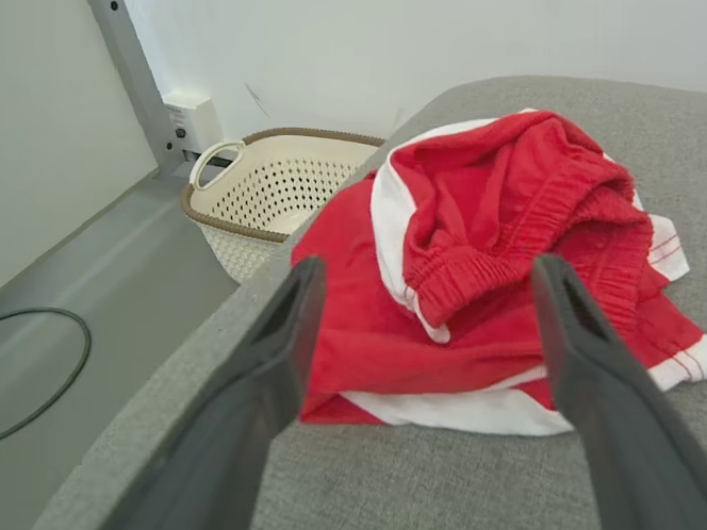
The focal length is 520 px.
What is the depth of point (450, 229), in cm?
16.8
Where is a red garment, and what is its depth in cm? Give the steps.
Pixel: (500, 191)
Edges: (422, 136), (531, 433)
Size in the image = sqrt((531 - 422)^2 + (433 - 136)^2) = 316 px
True size: about 11.2 cm
Depth = focal length * true size / size in the image = 520 * 11.2 / 316 = 18.4 cm
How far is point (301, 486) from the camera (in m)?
0.17
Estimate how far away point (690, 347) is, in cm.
17.1
